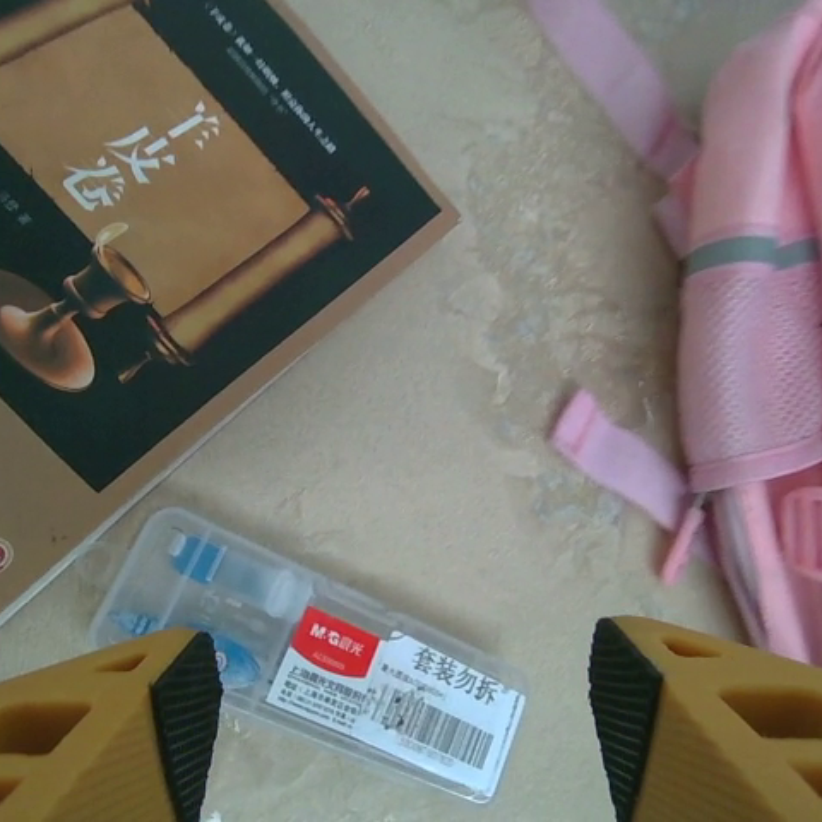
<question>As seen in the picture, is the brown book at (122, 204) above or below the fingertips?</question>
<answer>The brown book at (122, 204) appears above the fingertips in the picture.</answer>
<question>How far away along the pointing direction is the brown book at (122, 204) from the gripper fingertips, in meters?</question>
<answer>The brown book at (122, 204) is 0.119 m ahead.</answer>
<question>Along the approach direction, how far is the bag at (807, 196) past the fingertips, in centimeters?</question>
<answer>Around 18.1 cm to go.</answer>
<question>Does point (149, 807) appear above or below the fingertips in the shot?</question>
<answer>Point (149, 807) appears below the fingertips in the shot.</answer>
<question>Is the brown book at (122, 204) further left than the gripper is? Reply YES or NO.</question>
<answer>YES</answer>
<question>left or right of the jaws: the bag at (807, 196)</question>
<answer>The answer is right.</answer>
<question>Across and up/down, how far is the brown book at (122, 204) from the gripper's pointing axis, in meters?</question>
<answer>Move the gripper 0.076 m to the left and 0.042 m up.</answer>
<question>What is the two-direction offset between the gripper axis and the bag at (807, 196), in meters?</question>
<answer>The in-plane displacement from the gripper axis to the bag at (807, 196) amounts to 0.148 m to the right and 0.035 m up.</answer>
